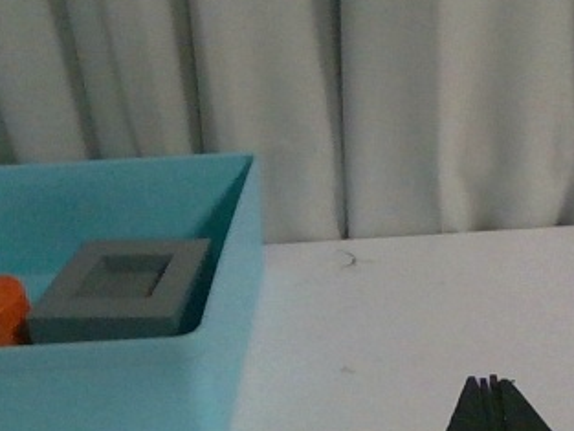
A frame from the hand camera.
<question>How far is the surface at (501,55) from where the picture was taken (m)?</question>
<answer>It's about 0.562 m away.</answer>
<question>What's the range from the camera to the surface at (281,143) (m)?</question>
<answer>About 0.614 m.</answer>
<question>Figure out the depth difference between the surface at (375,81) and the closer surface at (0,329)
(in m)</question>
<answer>0.092 m behind.</answer>
